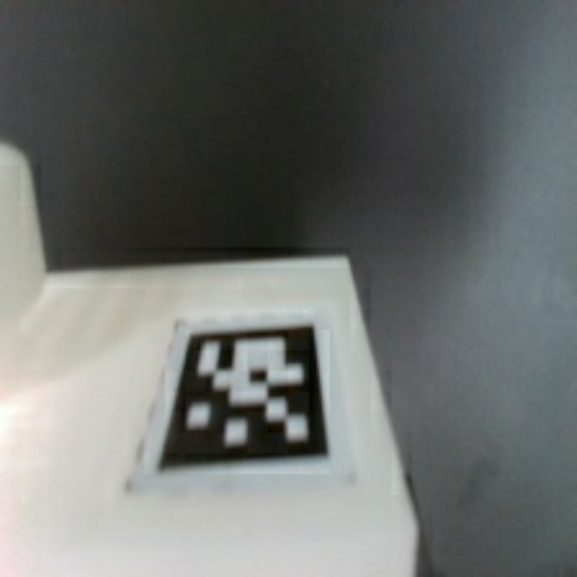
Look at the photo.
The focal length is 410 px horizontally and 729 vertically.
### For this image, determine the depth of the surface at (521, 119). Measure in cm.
Depth: 10.4 centimeters.

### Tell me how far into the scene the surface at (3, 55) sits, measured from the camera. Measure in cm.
9.9 centimeters or so.

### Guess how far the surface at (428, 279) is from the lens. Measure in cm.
The depth is 11.1 centimeters.

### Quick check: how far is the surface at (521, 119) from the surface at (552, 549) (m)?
It comes to 0.080 meters.

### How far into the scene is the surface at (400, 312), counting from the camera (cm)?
It's 11.3 centimeters away.

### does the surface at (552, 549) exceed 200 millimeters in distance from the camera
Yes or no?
no

